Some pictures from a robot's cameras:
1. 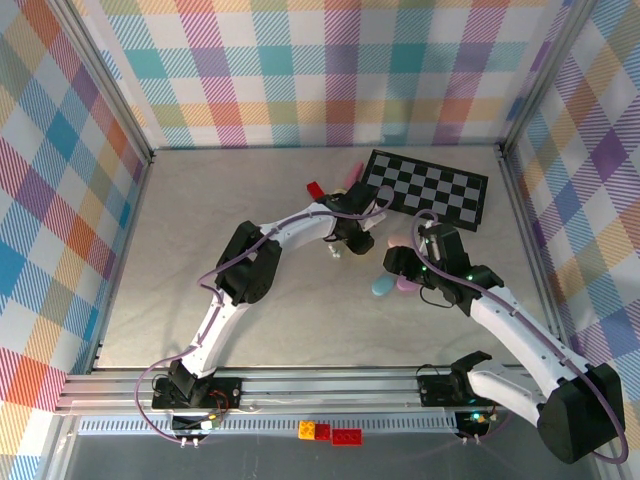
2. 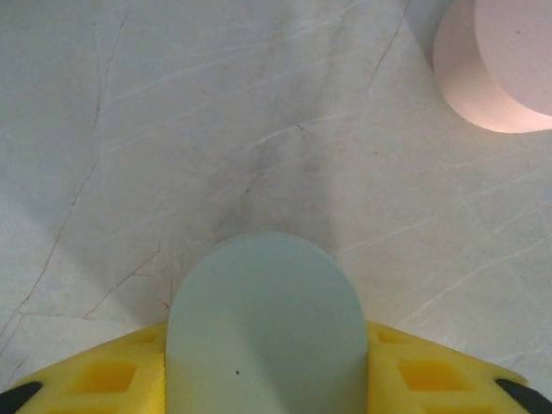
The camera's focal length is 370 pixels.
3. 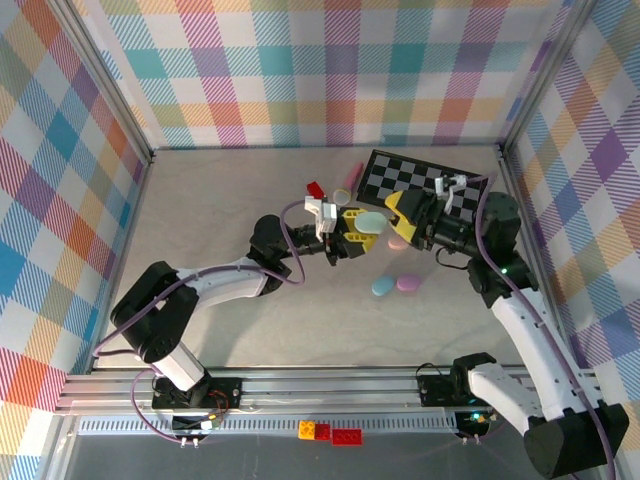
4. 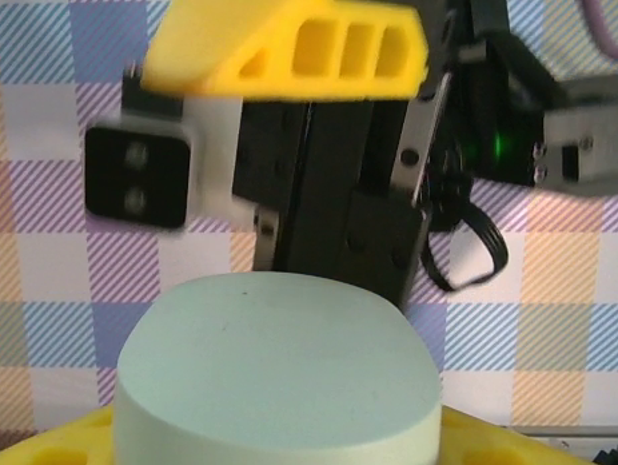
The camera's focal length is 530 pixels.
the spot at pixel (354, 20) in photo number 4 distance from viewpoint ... 103 mm
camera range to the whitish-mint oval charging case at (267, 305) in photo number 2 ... 69 mm
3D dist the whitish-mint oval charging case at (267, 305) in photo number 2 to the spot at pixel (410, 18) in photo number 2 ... 81 mm
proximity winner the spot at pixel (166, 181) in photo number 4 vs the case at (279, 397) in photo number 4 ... the case at (279, 397) in photo number 4
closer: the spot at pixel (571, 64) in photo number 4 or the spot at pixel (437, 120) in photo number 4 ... the spot at pixel (437, 120) in photo number 4
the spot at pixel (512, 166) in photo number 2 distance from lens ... 97 mm
